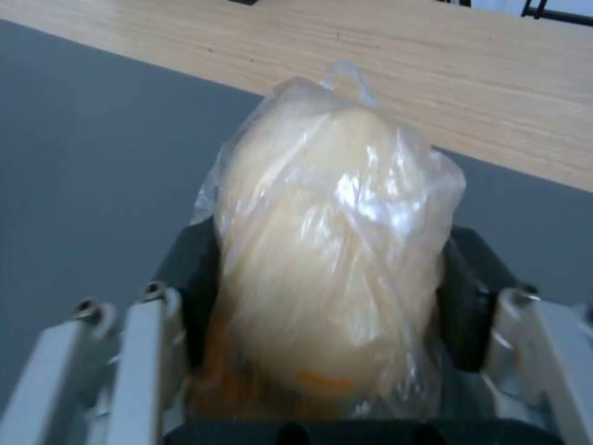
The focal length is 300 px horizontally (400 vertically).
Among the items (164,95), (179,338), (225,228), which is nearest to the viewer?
(179,338)

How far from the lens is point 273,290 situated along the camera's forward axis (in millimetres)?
91

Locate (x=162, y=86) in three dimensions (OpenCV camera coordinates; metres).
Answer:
(-0.091, -0.067, 0.199)

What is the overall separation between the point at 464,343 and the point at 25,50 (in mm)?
310

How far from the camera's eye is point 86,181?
0.15 m

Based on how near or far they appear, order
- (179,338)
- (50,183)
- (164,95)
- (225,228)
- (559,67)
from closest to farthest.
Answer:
(179,338) < (225,228) < (50,183) < (164,95) < (559,67)

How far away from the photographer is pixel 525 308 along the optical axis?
78 millimetres

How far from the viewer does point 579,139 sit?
0.18 m

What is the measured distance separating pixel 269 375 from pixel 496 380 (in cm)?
6.4

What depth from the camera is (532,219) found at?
13.9 centimetres

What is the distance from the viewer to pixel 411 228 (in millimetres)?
94

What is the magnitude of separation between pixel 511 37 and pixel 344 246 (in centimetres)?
28.5

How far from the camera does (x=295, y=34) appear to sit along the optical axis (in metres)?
0.26

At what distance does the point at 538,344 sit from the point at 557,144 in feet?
0.51

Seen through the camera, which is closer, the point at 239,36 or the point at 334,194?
the point at 334,194

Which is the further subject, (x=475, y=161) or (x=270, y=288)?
(x=475, y=161)

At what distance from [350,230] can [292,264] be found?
0.02 m

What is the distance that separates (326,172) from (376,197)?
17 millimetres

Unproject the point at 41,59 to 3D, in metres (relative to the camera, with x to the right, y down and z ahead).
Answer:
(-0.185, -0.087, 0.215)

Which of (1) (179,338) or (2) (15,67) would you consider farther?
(2) (15,67)

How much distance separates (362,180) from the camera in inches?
3.72

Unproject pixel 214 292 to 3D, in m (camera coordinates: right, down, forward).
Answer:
(-0.028, 0.018, 0.100)

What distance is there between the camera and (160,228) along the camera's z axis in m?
0.13
